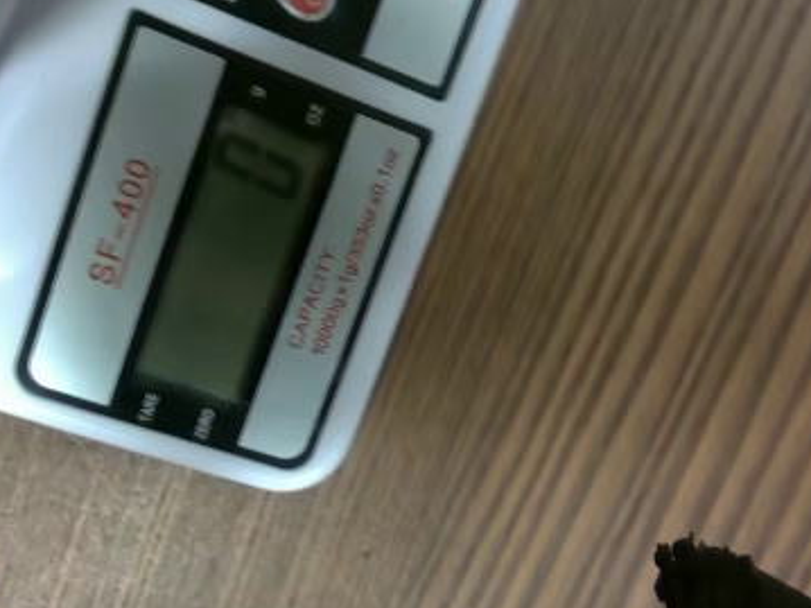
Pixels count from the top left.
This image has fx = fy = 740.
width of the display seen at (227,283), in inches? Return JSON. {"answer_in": 0.8}
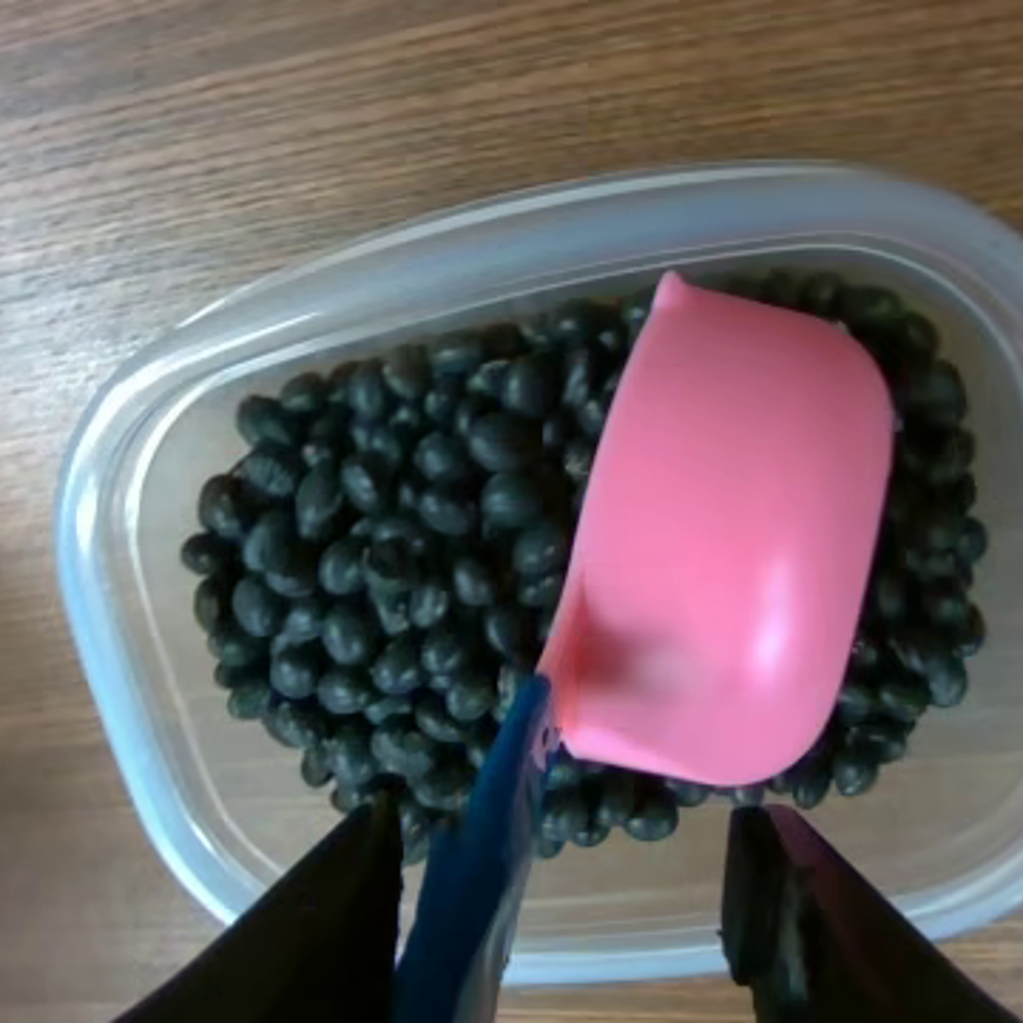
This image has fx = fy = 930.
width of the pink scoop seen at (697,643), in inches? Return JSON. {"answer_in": 1.5}
